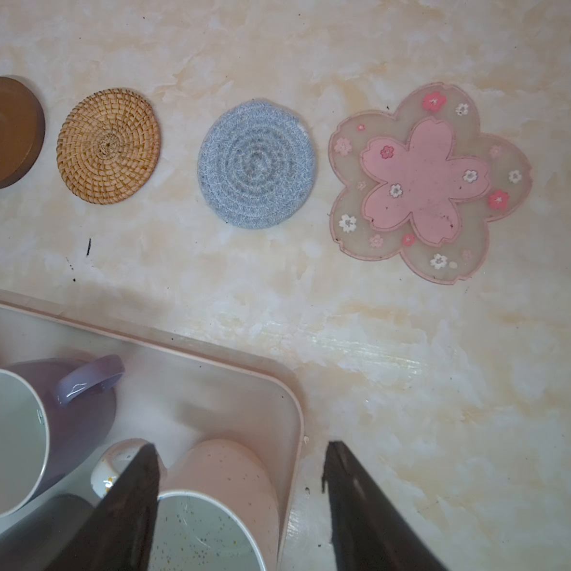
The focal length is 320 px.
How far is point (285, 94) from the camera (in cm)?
29.3
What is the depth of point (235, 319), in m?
0.278
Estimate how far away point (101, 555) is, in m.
0.058
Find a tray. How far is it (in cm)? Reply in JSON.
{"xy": [190, 399], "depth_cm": 27.3}
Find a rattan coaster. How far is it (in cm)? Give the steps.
Pixel: (109, 133)
Opposite edges: (58, 167), (159, 126)
Apparent span = √((159 − 58)² + (167 − 126)²) = 109 px
Physical span ≈ 10.8 cm
Depth = focal length × physical span ÷ apparent span = 320 × 10.8 ÷ 109 = 31.7 cm
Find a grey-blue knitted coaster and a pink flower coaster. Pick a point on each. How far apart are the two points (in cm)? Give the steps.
Grey-blue knitted coaster: pixel (257, 149), depth ≈ 28.8 cm
Pink flower coaster: pixel (434, 177), depth ≈ 26.3 cm
Difference across the image ≈ 14.6 cm
Depth difference = 28.8 − 26.3 = 2.5 cm
Straight-line distance = √(difference across the image² + depth difference²) = √(14.6² + 2.5²) = 14.8 cm
